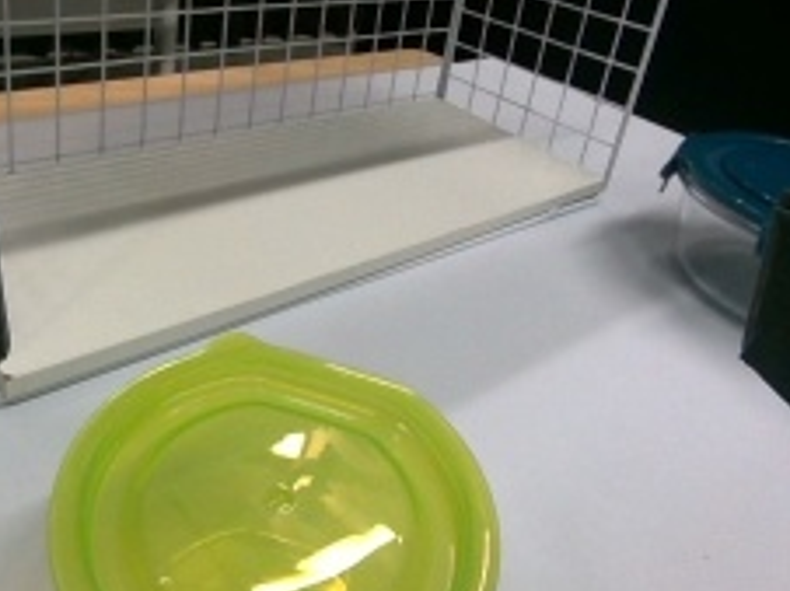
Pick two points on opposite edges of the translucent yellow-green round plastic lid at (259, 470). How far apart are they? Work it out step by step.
Real size ≈ 10.5 cm
Opposite edges: (61, 470), (480, 470)
Apparent size = 480 - 61 = 419 px
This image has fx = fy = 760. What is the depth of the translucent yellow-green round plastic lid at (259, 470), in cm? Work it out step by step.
Depth = focal length * real size / apparent size = 760 * 10.5 / 419 = 19.0 cm
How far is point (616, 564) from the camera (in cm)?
25.0
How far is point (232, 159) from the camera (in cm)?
45.3
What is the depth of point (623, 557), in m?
0.253
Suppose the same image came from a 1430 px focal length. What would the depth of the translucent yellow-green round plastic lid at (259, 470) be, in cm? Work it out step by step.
Depth = focal length * real size / apparent size = 1430 * 10.5 / 419 = 35.8 cm
